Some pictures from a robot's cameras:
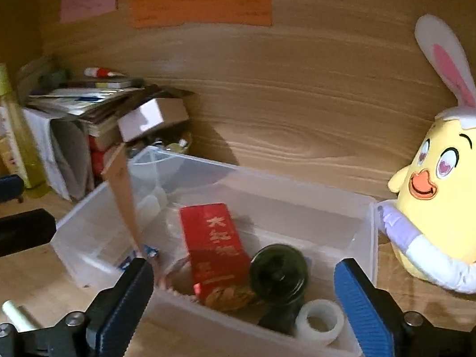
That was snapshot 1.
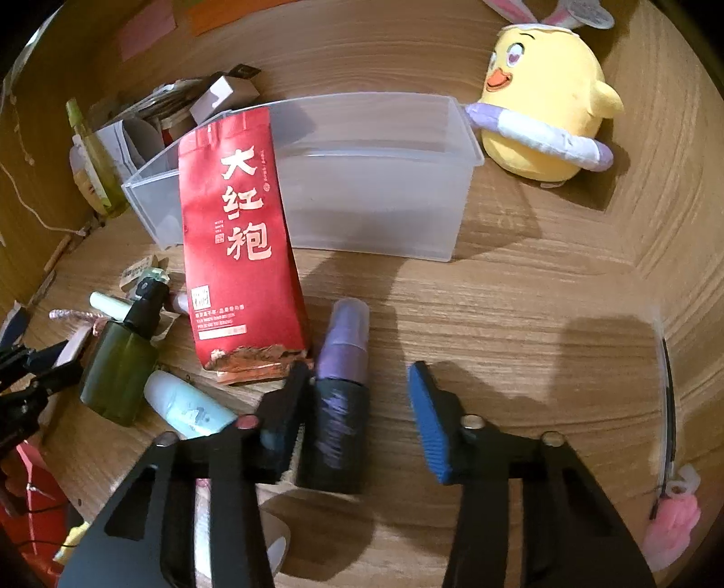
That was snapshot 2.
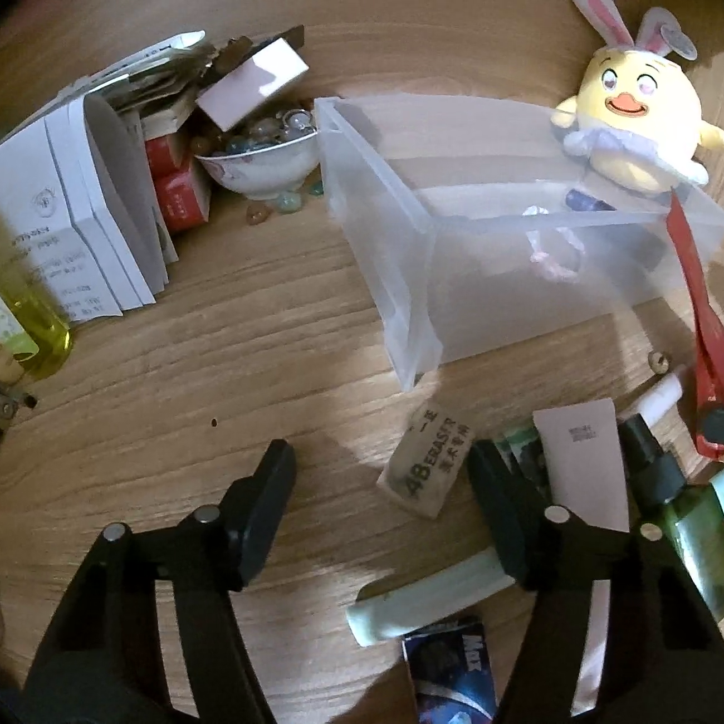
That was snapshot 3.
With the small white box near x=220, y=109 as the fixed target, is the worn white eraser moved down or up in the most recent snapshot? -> up
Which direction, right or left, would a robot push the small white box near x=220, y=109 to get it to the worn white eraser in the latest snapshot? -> right
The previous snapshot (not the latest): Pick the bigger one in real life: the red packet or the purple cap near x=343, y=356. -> the red packet
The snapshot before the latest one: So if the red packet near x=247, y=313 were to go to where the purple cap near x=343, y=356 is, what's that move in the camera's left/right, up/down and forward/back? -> right by 4 cm, down by 2 cm and back by 0 cm
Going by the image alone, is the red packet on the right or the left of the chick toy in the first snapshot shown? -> left
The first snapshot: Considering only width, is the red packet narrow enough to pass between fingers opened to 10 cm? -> yes
